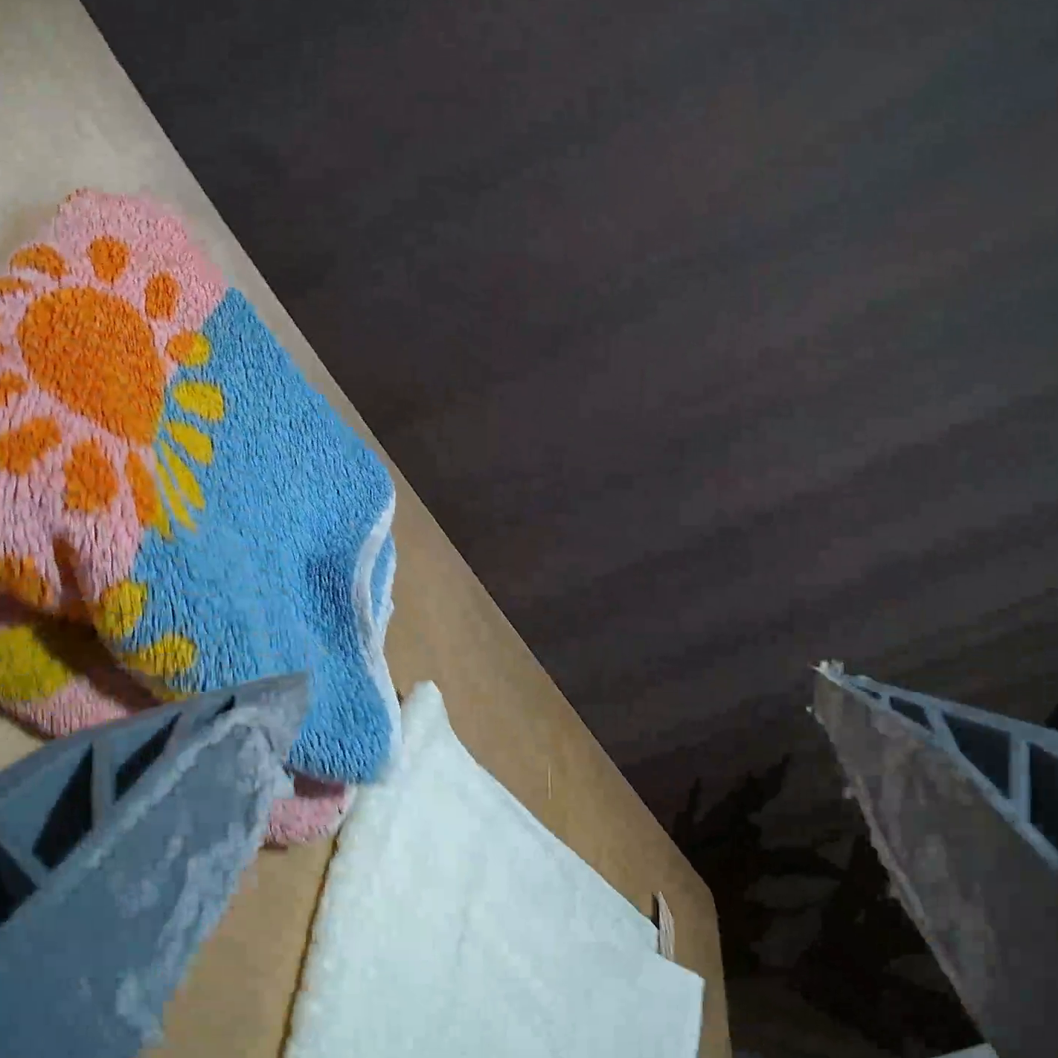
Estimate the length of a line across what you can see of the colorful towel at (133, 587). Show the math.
Actual size ≈ 14.0 cm
Edge pixels: (32, 731), (293, 363)
Apparent size = √((293 - 32)² + (731 - 363)²) = 451 px
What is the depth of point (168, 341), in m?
0.20
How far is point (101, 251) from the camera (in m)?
0.19
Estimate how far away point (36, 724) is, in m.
0.17
